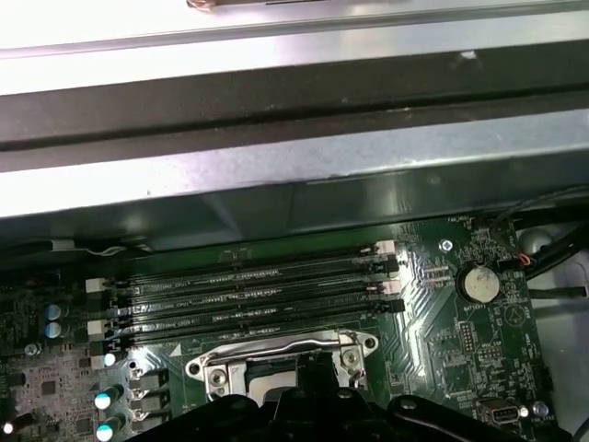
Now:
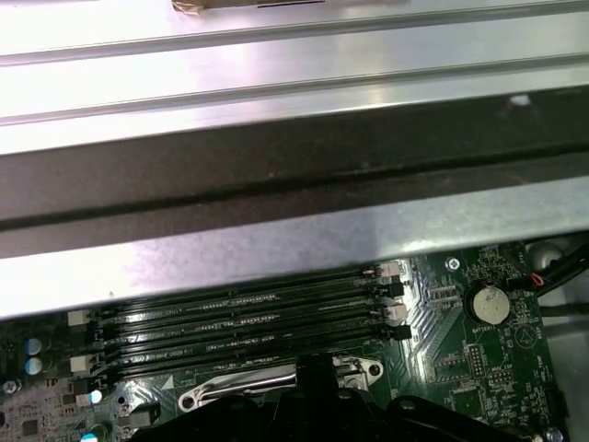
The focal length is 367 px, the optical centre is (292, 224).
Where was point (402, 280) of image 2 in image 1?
[398, 260]
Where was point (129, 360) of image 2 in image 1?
[140, 328]
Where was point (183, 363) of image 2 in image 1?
[190, 331]
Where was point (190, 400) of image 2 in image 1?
[197, 366]
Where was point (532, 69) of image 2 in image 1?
hidden
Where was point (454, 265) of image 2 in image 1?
[447, 247]
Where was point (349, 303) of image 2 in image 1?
[347, 280]
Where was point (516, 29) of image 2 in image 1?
[512, 27]
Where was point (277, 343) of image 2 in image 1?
[278, 315]
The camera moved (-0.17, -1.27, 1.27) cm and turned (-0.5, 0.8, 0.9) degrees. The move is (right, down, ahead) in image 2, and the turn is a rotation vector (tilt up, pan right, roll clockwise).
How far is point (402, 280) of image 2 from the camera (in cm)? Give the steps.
Same point in image 1: (398, 260)
Lens distortion: small
Without the rotation = (398, 260) rotated by (0.5, -0.8, -0.9) degrees = (393, 255)
Parallax in y = 255 - 280 = -25 px
Pixels from centre = 255 - 224 = 31 px
Depth = (focal length * move down - pixels from centre * move ahead) / parallax = (367 * (-1.27) - 31 * 1.27) / (-25) = (-466.09 - 39.37) / (-25) = -505.46 / (-25) = 20.2 cm
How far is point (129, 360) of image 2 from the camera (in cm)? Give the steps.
Same point in image 1: (140, 328)
Lens distortion: small
Without the rotation = (140, 328) rotated by (0.5, -0.8, -0.9) degrees = (136, 328)
Parallax in y = 328 - 360 = -32 px
Pixels from centre = 328 - 224 = 104 px
Depth = (focal length * move down - pixels from centre * move ahead) / parallax = (367 * (-1.27) - 104 * 1.27) / (-32) = (-466.09 - 132.08) / (-32) = -598.17 / (-32) = 18.7 cm
